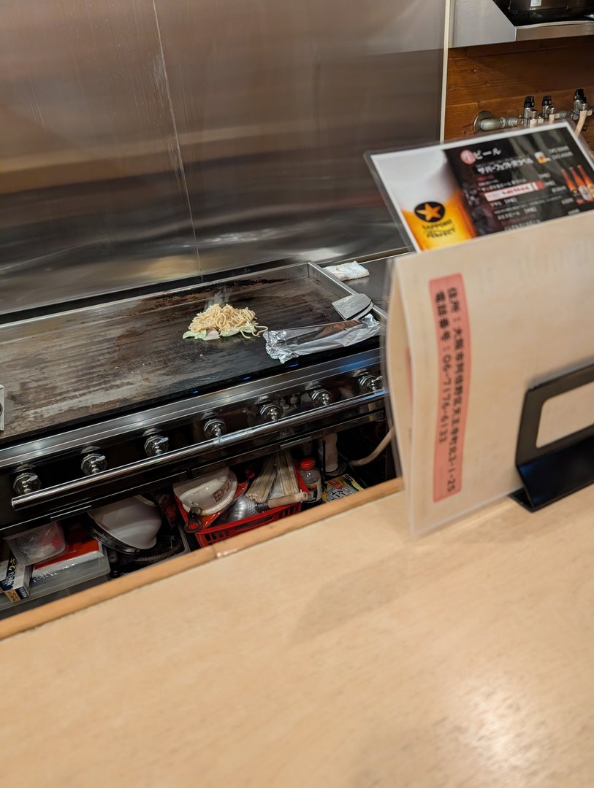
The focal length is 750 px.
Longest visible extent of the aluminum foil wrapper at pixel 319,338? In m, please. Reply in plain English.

In the real world, the longest dimension of the aluminum foil wrapper at pixel 319,338 is about 0.3 m.

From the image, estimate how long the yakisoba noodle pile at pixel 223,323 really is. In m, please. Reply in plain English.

The estimate for the length of the yakisoba noodle pile at pixel 223,323 is 0.2 m.

